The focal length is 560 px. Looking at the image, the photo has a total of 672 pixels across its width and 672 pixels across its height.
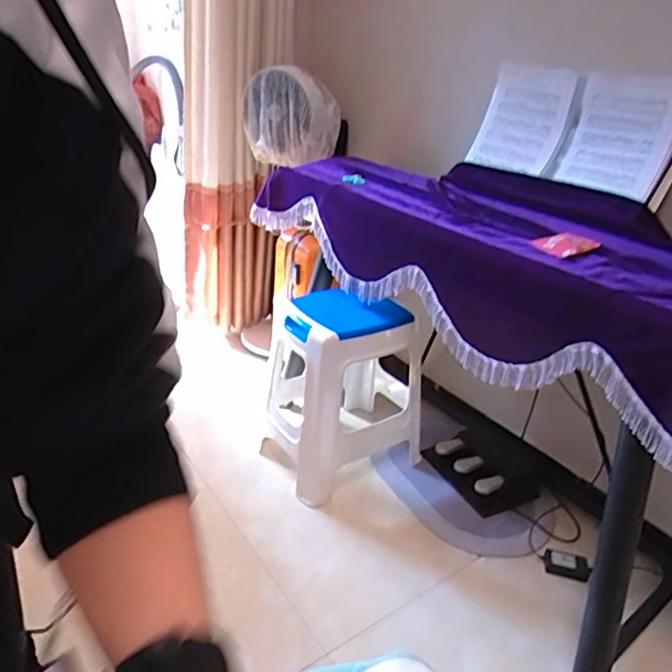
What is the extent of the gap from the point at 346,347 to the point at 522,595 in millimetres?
696

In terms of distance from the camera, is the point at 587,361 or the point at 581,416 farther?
the point at 581,416

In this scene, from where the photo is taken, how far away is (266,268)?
222.9 cm

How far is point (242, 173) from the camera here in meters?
2.11

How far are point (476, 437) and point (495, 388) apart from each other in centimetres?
19.2

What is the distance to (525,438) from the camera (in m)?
1.64

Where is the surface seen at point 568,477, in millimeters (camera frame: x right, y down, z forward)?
(637, 389, 1538)

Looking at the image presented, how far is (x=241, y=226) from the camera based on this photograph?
7.272ft

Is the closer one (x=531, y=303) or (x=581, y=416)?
(x=531, y=303)

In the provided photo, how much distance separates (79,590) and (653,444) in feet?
2.84

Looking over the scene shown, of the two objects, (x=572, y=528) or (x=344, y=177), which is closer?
(x=572, y=528)

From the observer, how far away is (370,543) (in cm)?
141.4

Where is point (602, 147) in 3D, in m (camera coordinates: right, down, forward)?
(0.618, -0.436, 1.297)

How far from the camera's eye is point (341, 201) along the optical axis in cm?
152.2

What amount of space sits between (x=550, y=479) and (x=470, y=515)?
276mm

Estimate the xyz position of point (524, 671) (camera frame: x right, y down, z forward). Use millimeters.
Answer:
(364, 649, 1082)

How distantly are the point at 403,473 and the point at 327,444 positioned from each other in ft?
1.07

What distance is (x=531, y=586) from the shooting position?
1299 millimetres

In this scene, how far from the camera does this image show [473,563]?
1.35 meters

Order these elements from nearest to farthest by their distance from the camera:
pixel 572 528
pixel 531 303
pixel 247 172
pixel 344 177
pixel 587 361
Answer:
pixel 587 361 < pixel 531 303 < pixel 572 528 < pixel 344 177 < pixel 247 172

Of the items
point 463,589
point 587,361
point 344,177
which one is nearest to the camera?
point 587,361

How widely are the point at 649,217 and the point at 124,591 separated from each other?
1.22 m

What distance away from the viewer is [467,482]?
1574 mm
